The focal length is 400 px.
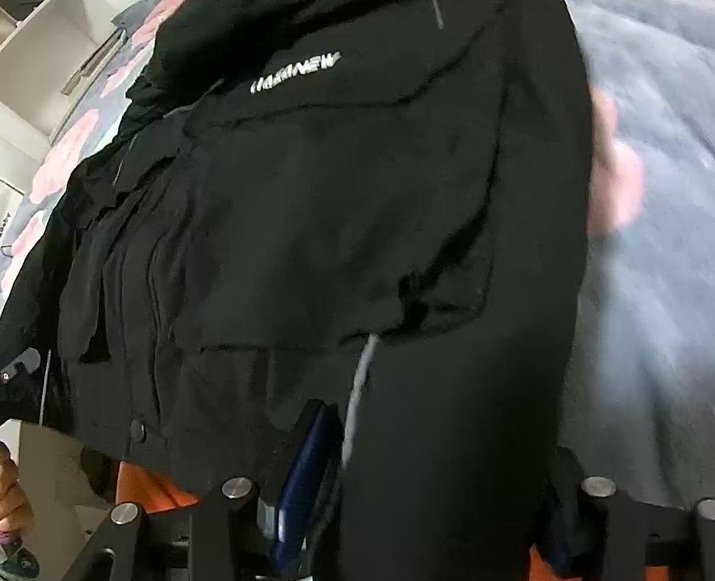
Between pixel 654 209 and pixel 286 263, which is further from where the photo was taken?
pixel 286 263

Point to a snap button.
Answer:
(138, 430)

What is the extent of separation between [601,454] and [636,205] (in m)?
0.087

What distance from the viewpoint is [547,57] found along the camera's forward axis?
5.23 inches

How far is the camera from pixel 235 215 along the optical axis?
19.3 centimetres

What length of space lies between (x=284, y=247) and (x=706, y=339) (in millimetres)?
158

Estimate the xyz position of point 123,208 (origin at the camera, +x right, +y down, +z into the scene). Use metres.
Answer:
(-0.190, -0.066, 0.281)

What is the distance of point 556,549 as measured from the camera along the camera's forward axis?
5.6 cm

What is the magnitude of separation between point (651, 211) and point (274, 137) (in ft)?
0.597

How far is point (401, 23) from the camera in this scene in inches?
8.49

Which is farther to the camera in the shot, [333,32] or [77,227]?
[77,227]

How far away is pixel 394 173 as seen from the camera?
15.6 cm

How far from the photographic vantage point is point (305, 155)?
0.183 meters

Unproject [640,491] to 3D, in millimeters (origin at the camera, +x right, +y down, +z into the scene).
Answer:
(80, 58, 85)

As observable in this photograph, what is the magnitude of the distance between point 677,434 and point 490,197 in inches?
3.92

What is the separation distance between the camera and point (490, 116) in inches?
5.71

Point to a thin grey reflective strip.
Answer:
(353, 405)

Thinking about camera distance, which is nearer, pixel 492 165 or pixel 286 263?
pixel 492 165

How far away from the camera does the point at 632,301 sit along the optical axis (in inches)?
4.20
